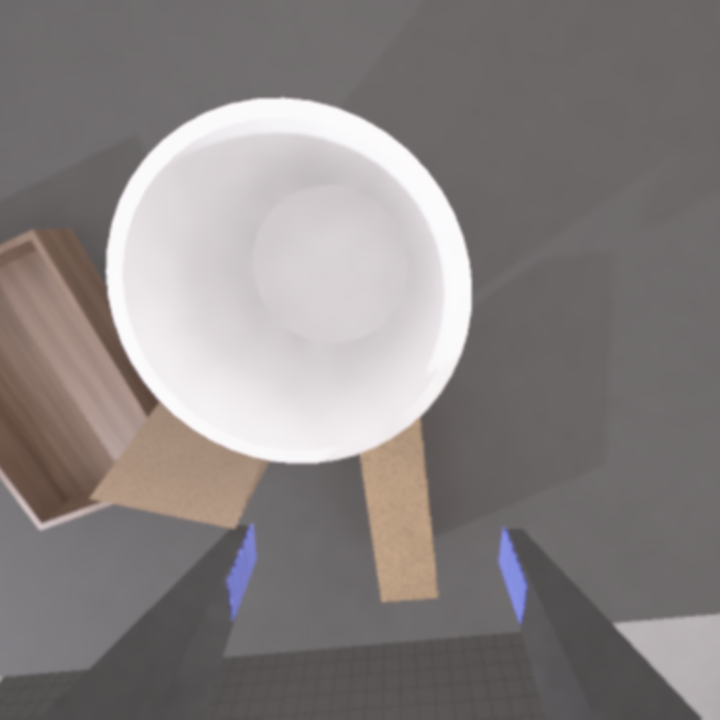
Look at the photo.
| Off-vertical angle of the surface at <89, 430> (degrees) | 90 |
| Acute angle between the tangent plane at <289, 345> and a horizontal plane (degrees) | 75 |
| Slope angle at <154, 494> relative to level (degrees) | 71 |
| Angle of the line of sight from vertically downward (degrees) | 19 |
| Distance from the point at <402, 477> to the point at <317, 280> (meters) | 0.09 |
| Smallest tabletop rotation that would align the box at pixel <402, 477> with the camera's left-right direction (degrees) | 82 |
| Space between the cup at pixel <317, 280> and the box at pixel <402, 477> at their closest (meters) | 0.01 |
